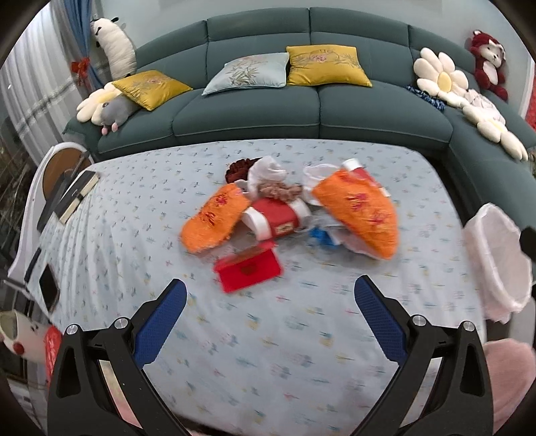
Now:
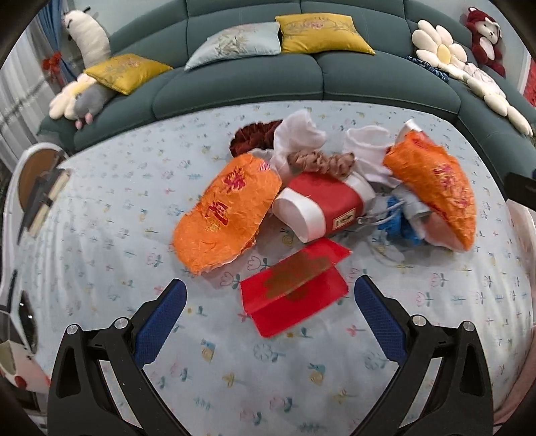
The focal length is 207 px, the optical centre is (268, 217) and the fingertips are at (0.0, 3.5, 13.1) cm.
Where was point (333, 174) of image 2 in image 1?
[282, 199]
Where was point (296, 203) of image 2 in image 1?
[252, 216]
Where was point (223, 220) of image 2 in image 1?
[212, 223]
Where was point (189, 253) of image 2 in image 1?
[190, 240]
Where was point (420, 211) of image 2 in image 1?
[330, 225]
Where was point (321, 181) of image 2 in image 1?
[273, 204]
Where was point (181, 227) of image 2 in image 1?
[187, 225]
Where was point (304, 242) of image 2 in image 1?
[258, 241]
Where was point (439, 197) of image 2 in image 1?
[348, 216]
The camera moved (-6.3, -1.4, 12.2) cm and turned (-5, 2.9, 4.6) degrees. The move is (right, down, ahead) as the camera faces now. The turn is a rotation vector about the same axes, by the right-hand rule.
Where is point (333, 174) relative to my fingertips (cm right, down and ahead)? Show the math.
In image 1: (282, 199)
Lens distortion: small
Corrected for the turn = (282, 199) rotated by (5, -2.9, -4.6) degrees = (269, 180)
Parallax in x = 269 - 333 = -64 px
Pixels from centre = 269 - 268 = 1 px
Depth = (focal length · move right - pixels from centre · move ahead) / parallax = (207 · (-6.3) - 1 · 12.2) / (-64) = (-1304.1 - 12.2) / (-64) = -1316.3 / (-64) = 20.6 cm
Right of the camera ≈ 6.8 cm
Down from the camera ≈ -4.5 cm
Offset = (right, down, depth) - fingertips = (6.8, -4.5, 20.6) - (0.0, 3.5, 13.1) = (6.8, -8.0, 7.5) cm
Between the fingers? no
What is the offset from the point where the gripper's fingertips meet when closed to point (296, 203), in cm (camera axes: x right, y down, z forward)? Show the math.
In image 1: (252, 216)
Lens distortion: small
Corrected for the turn = (252, 216) rotated by (5, -2.9, -4.6) degrees = (241, 200)
Parallax in x = 241 - 296 = -55 px
Pixels from centre = 241 - 268 = -27 px
Depth = (focal length · move right - pixels from centre · move ahead) / parallax = (207 · (-6.3) - (-27) · 12.2) / (-55) = (-1304.1 - (-329.4)) / (-55) = -974.7 / (-55) = 17.7 cm
Right of the camera = (x - centre x) · depth / focal length = (296 - 268) · 17.7 / 207 = 2.4 cm
Down from the camera = (y - centre y) · depth / focal length = (203 - 217) · 17.7 / 207 = -1.2 cm
Offset = (right, down, depth) - fingertips = (2.4, -1.2, 17.7) - (0.0, 3.5, 13.1) = (2.4, -4.7, 4.6) cm
Between the fingers? no
